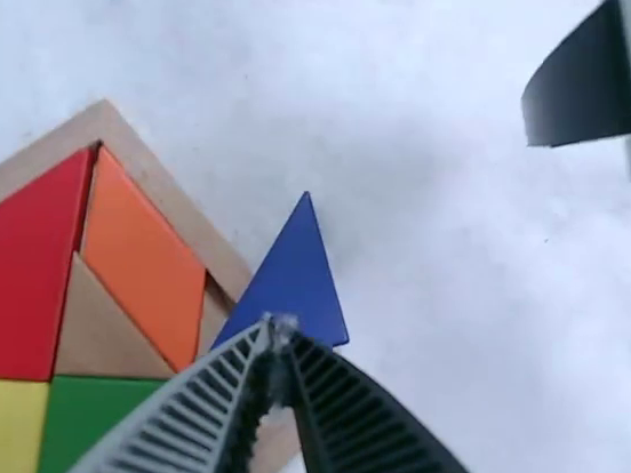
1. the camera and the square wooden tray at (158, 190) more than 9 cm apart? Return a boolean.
true
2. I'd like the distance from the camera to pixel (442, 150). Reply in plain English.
Estimated at 17.3 cm.
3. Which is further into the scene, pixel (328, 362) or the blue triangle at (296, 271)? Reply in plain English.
The blue triangle at (296, 271), I'd say.
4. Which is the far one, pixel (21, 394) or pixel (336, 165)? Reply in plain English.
Pixel (336, 165) sits farther back.
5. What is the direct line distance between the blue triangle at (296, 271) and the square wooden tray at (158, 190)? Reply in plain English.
Around 4.6 cm.
